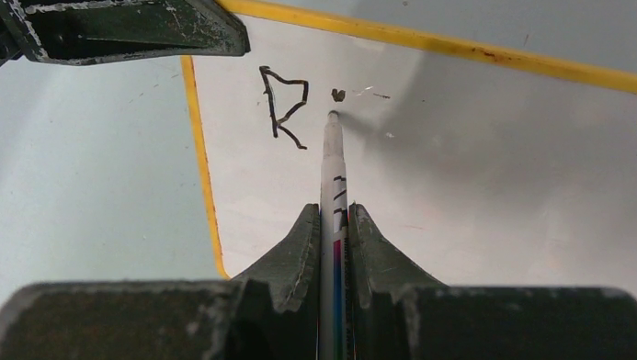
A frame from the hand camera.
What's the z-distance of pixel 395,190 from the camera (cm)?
Approx. 20.4 cm
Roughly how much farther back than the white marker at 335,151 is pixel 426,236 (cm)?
Approx. 5.9 cm
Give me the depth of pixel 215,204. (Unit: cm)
Approx. 25.0 cm
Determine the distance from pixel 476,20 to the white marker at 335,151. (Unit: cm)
Approx. 24.9 cm
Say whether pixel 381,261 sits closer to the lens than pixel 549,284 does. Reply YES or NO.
YES
